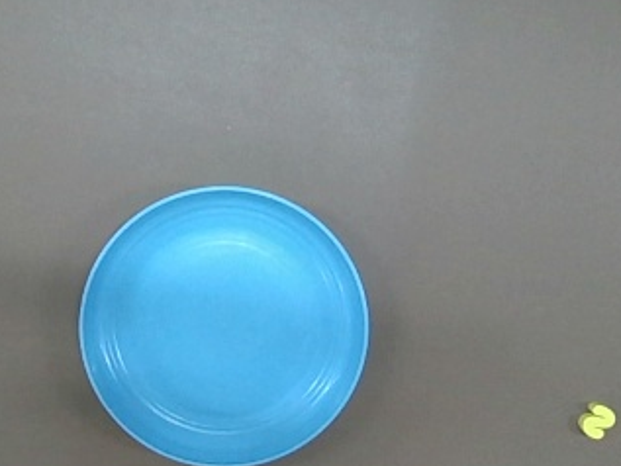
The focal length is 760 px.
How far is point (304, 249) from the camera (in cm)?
52.9
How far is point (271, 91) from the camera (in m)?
0.522
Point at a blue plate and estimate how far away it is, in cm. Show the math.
Position in the image: (222, 302)
Opposite edges: (81, 326), (367, 326)
Span in pixels = 367 − 81 = 286 px
True span ≈ 19.6 cm
Depth = focal length × true span / span in pixels = 760 × 19.6 / 286 = 52.1 cm
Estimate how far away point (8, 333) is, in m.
0.543
